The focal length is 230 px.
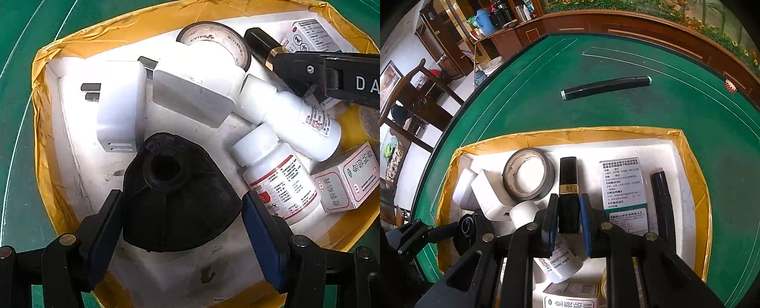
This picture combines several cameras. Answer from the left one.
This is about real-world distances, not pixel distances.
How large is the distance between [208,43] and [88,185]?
0.136 m

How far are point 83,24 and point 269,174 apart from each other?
0.198 m

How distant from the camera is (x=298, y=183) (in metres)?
0.122

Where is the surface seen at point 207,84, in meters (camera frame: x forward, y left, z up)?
(0.121, -0.009, 0.038)

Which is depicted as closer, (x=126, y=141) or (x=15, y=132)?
(x=126, y=141)

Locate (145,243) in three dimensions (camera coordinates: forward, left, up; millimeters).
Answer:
(111, 22, -46)

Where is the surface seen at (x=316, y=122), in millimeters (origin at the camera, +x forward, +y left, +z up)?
(139, -86, 20)

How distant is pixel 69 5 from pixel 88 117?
0.139 meters

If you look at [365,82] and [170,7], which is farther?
[170,7]

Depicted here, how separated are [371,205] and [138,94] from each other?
0.170 m

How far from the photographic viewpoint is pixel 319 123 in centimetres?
13.9

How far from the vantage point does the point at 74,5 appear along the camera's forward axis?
17.7 cm

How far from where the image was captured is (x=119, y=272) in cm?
12.4

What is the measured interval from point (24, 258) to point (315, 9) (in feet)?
1.028

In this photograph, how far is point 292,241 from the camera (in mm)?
78

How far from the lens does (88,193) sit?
0.440 feet

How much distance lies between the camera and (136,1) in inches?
7.35

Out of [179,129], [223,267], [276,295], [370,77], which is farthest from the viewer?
[179,129]

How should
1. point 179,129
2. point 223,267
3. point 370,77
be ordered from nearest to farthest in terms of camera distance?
point 370,77
point 223,267
point 179,129

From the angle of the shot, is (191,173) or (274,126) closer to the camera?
(191,173)

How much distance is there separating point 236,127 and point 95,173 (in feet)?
0.333

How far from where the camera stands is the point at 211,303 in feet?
0.367

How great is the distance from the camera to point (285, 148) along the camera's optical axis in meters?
0.130
